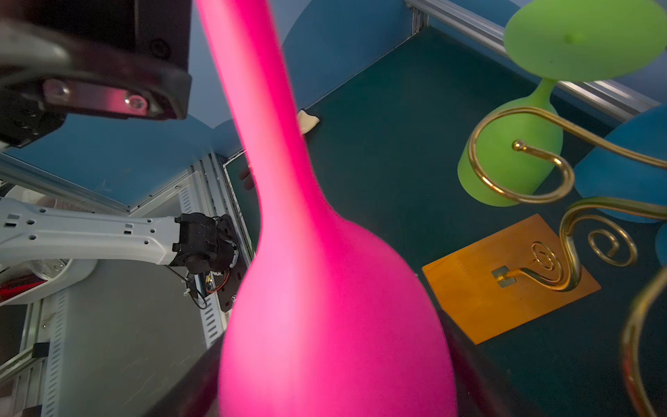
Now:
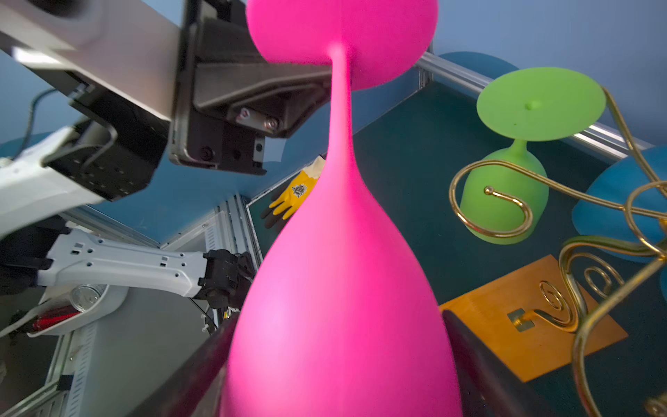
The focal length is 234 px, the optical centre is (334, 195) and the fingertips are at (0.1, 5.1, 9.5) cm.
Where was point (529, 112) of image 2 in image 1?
[570, 46]
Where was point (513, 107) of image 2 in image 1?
[549, 40]
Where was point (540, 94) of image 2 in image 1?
[586, 22]
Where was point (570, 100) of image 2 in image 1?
[624, 31]
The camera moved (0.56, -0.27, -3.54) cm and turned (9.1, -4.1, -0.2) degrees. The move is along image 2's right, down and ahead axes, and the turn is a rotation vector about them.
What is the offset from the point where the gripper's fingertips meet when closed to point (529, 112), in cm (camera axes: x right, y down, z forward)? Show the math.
Same point in image 1: (570, 46)
Lens distortion: small
Without the rotation = (570, 46) rotated by (-9.1, 4.1, 0.2) degrees = (584, 86)
Shift in x = 584 - 529 = 55 px
Pixels from centre = 584 - 334 = 250 px
Depth = (focal length × move right - pixels from centre × move ahead) / shift = (234 × 0.56 - 250 × (-3.54)) / 55 = (131.04 - (-885)) / 55 = 1016.04 / 55 = 18.5 cm
Right of the camera ≈ 15.5 cm
Down from the camera ≈ -6.1 cm
Offset = (right, down, depth) - fingertips = (15.5, -6.1, 18.5) - (0.1, 5.1, 9.5) = (15.4, -11.2, 9.0) cm
Between the fingers? no
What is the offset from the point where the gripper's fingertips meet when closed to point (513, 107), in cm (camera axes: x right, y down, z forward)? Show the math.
Same point in image 1: (549, 40)
Lens distortion: small
Without the rotation = (549, 40) rotated by (-9.1, 4.1, 0.2) degrees = (561, 81)
Shift in x = 561 - 513 = 48 px
Pixels from centre = 561 - 334 = 227 px
Depth = (focal length × move right - pixels from centre × move ahead) / shift = (234 × 0.56 - 227 × (-3.54)) / 48 = (131.04 - (-803.58)) / 48 = 934.62 / 48 = 19.5 cm
Right of the camera ≈ 15.0 cm
Down from the camera ≈ -6.8 cm
Offset = (right, down, depth) - fingertips = (15.0, -6.8, 19.5) - (0.1, 5.1, 9.5) = (14.9, -11.9, 10.0) cm
Between the fingers? no
